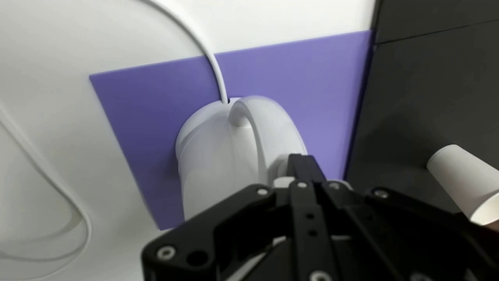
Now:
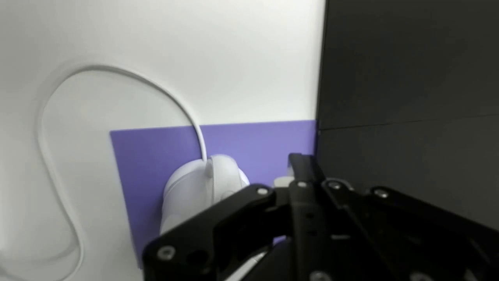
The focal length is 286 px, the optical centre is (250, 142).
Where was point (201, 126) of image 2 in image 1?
[217, 55]
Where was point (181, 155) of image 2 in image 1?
[193, 98]
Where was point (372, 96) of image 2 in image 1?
out of view
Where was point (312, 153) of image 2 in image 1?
[360, 77]
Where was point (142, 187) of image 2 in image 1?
[148, 144]
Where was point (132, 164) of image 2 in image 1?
[130, 118]
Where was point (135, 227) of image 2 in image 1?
[148, 190]
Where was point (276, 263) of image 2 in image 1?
on the gripper
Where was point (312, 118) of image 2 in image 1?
[367, 27]
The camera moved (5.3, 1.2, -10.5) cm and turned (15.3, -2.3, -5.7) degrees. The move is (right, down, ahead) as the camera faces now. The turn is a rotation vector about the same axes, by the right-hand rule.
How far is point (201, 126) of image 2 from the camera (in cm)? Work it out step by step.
Match in image 1: (217, 55)
Lens distortion: small
Without the rotation = (217, 55) rotated by (-15.3, 2.3, 5.7) degrees = (235, 132)
Parallax in x = 235 - 201 = 34 px
Pixels from centre = 235 - 250 = -15 px
Depth = (focal length · move right - pixels from centre · move ahead) / parallax = (286 · 5.3 - (-15) · (-10.5)) / 34 = (1515.8 - 157.5) / 34 = 1358.3 / 34 = 39.9 cm
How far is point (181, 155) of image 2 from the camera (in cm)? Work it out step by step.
Match in image 1: (193, 98)
Lens distortion: small
Without the rotation = (193, 98) rotated by (-15.3, 2.3, 5.7) degrees = (206, 170)
Parallax in x = 206 - 181 = 25 px
Pixels from centre = 206 - 250 = -44 px
Depth = (focal length · move right - pixels from centre · move ahead) / parallax = (286 · 5.3 - (-44) · (-10.5)) / 25 = (1515.8 - 462) / 25 = 1053.8 / 25 = 42.2 cm
